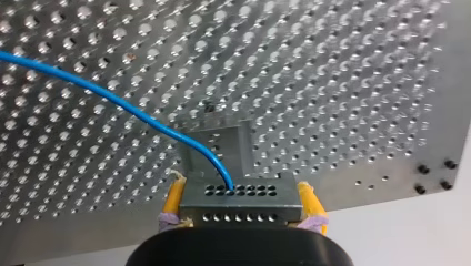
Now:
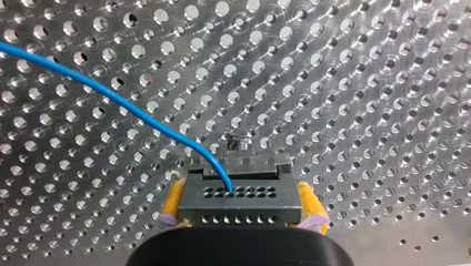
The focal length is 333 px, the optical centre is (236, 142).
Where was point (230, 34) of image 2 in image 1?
[198, 15]
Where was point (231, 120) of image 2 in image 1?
[206, 88]
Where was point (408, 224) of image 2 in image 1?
[361, 167]
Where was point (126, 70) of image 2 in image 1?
[110, 50]
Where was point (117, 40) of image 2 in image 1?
[100, 25]
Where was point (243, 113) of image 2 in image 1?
[216, 82]
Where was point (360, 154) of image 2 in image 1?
[315, 110]
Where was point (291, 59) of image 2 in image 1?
[252, 33]
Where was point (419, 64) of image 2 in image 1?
[360, 31]
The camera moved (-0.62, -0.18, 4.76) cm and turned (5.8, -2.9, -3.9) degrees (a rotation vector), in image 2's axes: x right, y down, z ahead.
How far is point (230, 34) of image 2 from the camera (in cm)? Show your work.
Same point in image 1: (198, 15)
Lens distortion: small
Without the rotation = (198, 15) rotated by (-5.8, 2.9, 3.9) degrees = (223, 51)
Shift in y = 51 - 34 = 17 px
Pixels from centre = 51 - 142 = -91 px
Depth = (focal length * move down - pixels from centre * move ahead) / shift = (333 * (-0.18) - (-91) * 4.76) / 17 = (-59.94 - (-433.16)) / 17 = 373.22 / 17 = 22.0 cm
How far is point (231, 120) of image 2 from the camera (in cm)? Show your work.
Same point in image 1: (206, 88)
Lens distortion: small
Without the rotation = (206, 88) rotated by (-5.8, 2.9, 3.9) degrees = (226, 121)
Shift in x = 226 - 231 = -5 px, too small to triangulate
Estimated depth: about 25.3 cm
